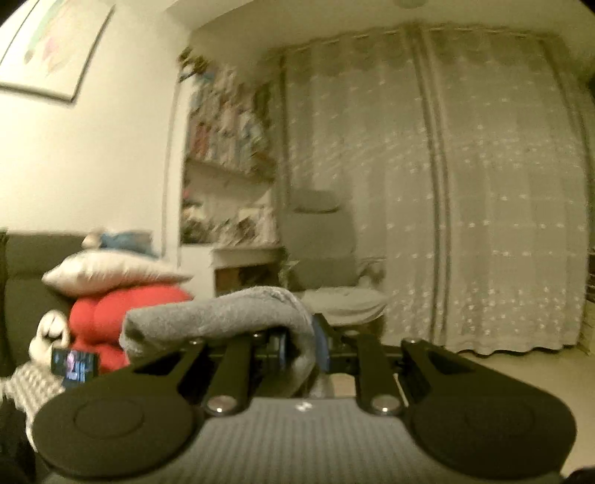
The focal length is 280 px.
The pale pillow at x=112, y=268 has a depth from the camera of fifty-eight centimetres.
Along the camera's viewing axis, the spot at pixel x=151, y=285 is sixty-nine centimetres out.
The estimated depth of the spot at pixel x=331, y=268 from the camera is one hundred seventy-five centimetres.
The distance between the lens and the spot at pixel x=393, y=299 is one hundred seventy-nine centimetres.
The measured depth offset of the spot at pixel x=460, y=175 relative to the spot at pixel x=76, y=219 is sixty-four centimetres.
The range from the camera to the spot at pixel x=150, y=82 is one hundred twenty centimetres.
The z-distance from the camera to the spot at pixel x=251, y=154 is two hundred three centimetres.
